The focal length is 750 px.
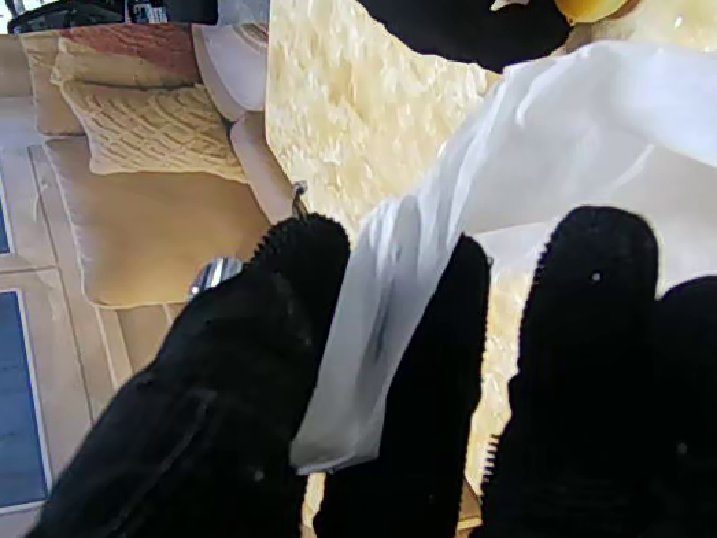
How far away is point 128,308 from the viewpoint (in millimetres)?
672

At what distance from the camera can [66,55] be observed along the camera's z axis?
1024mm

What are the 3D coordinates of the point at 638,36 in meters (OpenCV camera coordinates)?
(0.133, -0.111, 0.383)

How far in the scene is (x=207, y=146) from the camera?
953 mm

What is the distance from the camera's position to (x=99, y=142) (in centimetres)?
90.0

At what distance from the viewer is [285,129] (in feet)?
2.87

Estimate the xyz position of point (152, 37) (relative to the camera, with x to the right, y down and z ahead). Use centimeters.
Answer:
(-31.1, -34.4, 112.7)

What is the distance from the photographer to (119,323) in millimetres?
655

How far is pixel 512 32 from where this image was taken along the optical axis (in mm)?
376

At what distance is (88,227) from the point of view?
763mm

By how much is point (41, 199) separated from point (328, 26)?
357 mm

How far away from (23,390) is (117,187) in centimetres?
32.7

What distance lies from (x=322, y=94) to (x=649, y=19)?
1.386 ft

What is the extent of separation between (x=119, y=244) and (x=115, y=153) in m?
0.19

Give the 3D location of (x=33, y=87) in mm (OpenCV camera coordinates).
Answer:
(-432, -239, 976)

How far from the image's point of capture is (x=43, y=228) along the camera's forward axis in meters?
0.75
